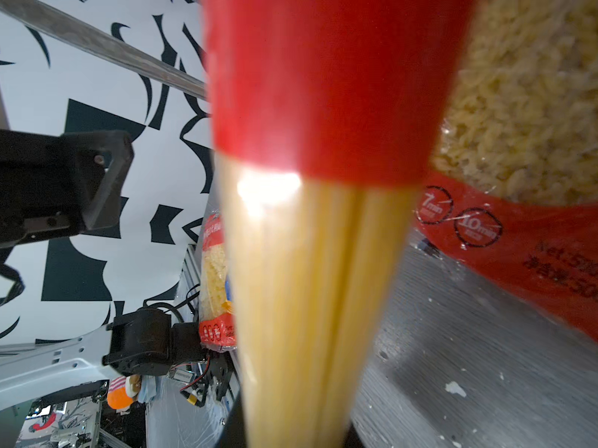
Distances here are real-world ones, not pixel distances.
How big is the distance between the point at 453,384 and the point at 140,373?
413mm

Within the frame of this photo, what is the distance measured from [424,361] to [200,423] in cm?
46.9

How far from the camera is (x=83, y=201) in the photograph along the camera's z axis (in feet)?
0.598

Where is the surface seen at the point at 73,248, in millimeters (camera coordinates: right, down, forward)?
(-510, 52, 562)

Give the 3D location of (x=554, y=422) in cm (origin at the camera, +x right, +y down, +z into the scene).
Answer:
(11.9, 8.6, 11.8)

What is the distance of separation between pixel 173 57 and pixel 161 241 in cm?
40.8

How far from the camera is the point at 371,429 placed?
192mm

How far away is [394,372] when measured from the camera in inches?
7.23

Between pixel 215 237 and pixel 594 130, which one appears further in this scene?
pixel 215 237

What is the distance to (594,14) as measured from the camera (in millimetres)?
101

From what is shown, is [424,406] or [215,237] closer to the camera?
[424,406]

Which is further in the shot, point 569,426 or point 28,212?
point 28,212

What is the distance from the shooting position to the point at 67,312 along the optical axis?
0.592 meters

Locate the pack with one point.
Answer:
(314, 116)

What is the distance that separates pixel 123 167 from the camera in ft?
0.529

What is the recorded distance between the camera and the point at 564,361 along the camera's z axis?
0.118 metres

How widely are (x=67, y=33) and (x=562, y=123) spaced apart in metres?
0.484

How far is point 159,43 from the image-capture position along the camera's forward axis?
536 millimetres
